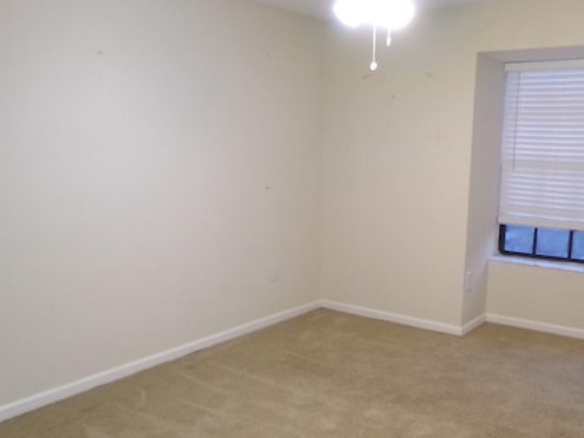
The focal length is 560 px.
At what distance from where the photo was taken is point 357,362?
347 cm

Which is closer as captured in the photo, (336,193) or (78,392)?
(78,392)

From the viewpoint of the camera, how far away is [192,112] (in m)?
3.48

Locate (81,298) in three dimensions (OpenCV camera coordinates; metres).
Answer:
(-1.11, 0.42, 3.10)

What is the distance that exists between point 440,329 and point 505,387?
0.94 m

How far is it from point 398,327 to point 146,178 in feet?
6.85

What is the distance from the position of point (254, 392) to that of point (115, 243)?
3.69 feet

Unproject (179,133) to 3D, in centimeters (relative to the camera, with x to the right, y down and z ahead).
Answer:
(-67, -51, 344)

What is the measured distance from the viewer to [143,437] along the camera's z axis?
2.64m

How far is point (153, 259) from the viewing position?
3.41 meters

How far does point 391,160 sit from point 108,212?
6.58 ft

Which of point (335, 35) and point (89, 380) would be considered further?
point (335, 35)

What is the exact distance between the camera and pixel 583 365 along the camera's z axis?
3348mm

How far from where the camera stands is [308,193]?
4408mm

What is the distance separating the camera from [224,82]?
363 cm

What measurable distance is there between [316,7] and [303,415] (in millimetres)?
2587

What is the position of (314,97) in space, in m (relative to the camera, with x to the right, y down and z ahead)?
(0.17, -0.93, 4.33)

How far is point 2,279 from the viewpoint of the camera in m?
2.78

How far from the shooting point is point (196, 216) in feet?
11.8

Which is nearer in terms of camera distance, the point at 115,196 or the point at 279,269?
the point at 115,196

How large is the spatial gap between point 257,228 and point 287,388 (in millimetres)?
1280
